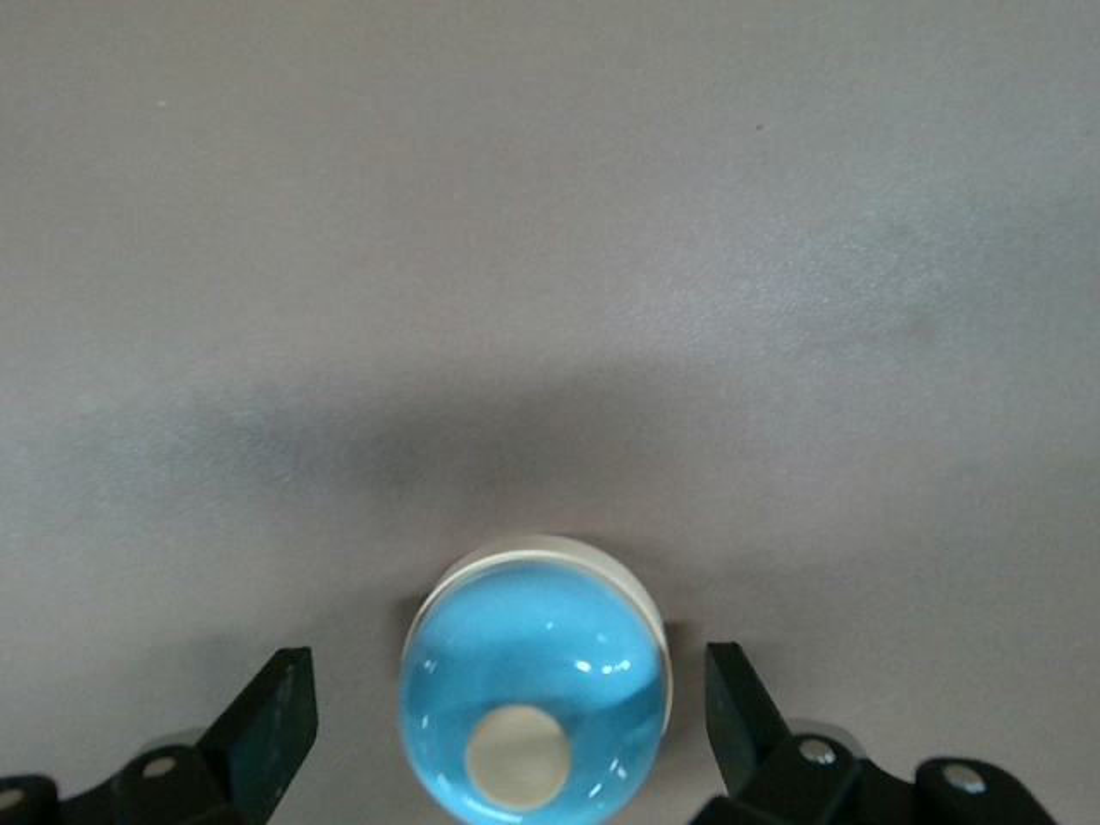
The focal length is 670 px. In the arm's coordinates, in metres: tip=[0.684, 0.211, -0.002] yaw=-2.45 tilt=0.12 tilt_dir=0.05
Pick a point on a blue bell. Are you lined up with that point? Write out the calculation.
Blue bell: at (537, 695)
Where the gripper would land: (510, 657)
Gap right in the picture: about 0.011 m
Gap up in the picture: about 0.008 m, after correcting for the viewing angle (in raw pixels, the point is below the landing spot)
Picture right, in the arm's axes = (cos(yaw), sin(yaw)) = (cos(-2.45), sin(-2.45)) = (-0.770, -0.638)
Picture up, in the arm's axes = (-sin(yaw), cos(yaw)) = (0.638, -0.770)
Move = gap right * picture right + gap up * picture up = 0.011 * (-0.770, -0.638) + 0.008 * (0.638, -0.770) = (-0.003, -0.013) m
New position = tip + move = (0.684, 0.211) + (-0.003, -0.013) = (0.681, 0.198) m
Distance to move = sqrt((-0.003)^2 + (-0.013)^2) = 0.013 m
Lined up (within 0.02 m)? 0.013 < 0.02, so yes
